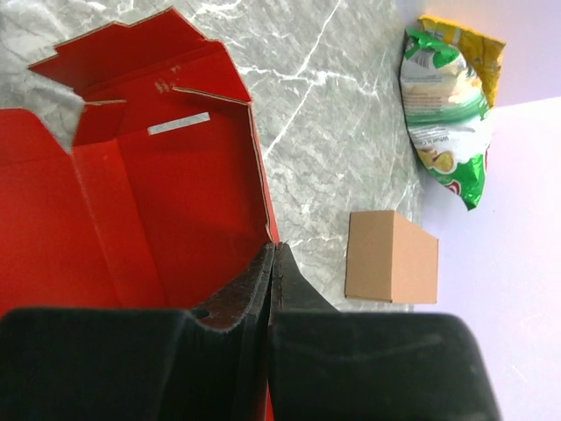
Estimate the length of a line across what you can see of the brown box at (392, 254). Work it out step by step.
Physical size ≈ 9.0 cm
Edges: (391, 302), (393, 211)
Size in pixels = √((393 - 391)² + (302 - 211)²) = 91 px
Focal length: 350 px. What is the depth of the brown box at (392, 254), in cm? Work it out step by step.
Depth = focal length · physical size / size in pixels = 350 · 9.0 / 91 = 34.6 cm
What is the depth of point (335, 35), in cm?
37.4
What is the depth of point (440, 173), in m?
0.554
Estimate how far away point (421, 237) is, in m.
0.423
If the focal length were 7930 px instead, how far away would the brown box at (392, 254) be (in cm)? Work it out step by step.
Depth = focal length · physical size / size in pixels = 7930 · 9.0 / 91 = 784.3 cm
